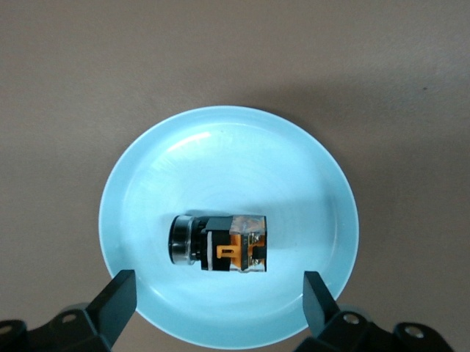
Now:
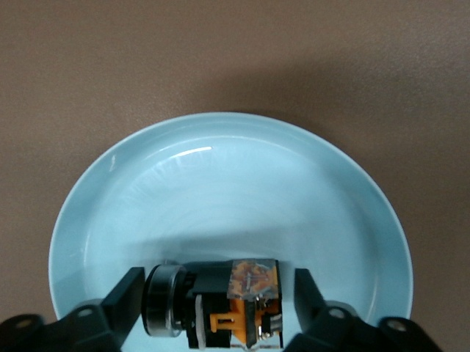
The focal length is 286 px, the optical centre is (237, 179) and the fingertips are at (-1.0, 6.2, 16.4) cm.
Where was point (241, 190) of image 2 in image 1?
[242, 164]
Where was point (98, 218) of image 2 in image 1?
[135, 181]
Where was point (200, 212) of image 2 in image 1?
[210, 178]
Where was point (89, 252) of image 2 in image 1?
[126, 206]
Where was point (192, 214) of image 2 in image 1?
[205, 180]
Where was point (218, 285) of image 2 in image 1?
[223, 225]
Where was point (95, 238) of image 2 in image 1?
[132, 196]
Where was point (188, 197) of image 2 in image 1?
[202, 167]
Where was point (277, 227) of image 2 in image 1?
[267, 193]
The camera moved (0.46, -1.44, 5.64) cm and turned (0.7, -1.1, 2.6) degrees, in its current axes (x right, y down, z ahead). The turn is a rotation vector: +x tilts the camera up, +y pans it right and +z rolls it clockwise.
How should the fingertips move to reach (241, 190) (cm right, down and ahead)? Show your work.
Same point in image 1: (242, 164)
Lens distortion: small
With the camera's turn undone = (242, 164) rotated by (-0.7, 1.1, -2.6) degrees = (247, 167)
Shift in y = 167 − 190 = -23 px
Pixels from centre = 167 − 179 = -12 px
Depth = (focal length × move down − pixels from centre × move ahead) / shift = (286 × (-1.44) − (-12) × 5.64) / (-23) = (-411.84 − (-67.68)) / (-23) = -344.16 / (-23) = 15.0 cm
Right of the camera = (x − centre x) × depth / focal length = (241 − 237) × 15.0 / 286 = 0.2 cm
Down from the camera = (y − centre y) × depth / focal length = (190 − 179) × 15.0 / 286 = 0.6 cm
From the fingertips = (right, down, depth) − fingertips = (0.2, 0.6, 15.0) − (-1.0, 6.2, 16.4) = (1.2, -5.6, -1.4) cm
Between the fingers? no
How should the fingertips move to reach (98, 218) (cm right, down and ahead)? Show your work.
Same point in image 1: (135, 181)
Lens distortion: small
With the camera's turn undone = (135, 181) rotated by (-0.7, 1.1, -2.6) degrees = (141, 189)
Shift in x = 141 − 98 = 43 px
Pixels from centre = 141 − 237 = -96 px
Depth = (focal length × move right − pixels from centre × move ahead) / shift = (286 × 0.46 − (-96) × 5.64) / 43 = (131.56 − (-541.44)) / 43 = 673 / 43 = 15.7 cm
Right of the camera = (x − centre x) × depth / focal length = (98 − 237) × 15.7 / 286 = -7.6 cm
Down from the camera = (y − centre y) × depth / focal length = (218 − 179) × 15.7 / 286 = 2.1 cm
From the fingertips = (right, down, depth) − fingertips = (-7.6, 2.1, 15.7) − (-1.0, 6.2, 16.4) = (-6.6, -4.1, -0.7) cm
Between the fingers? no
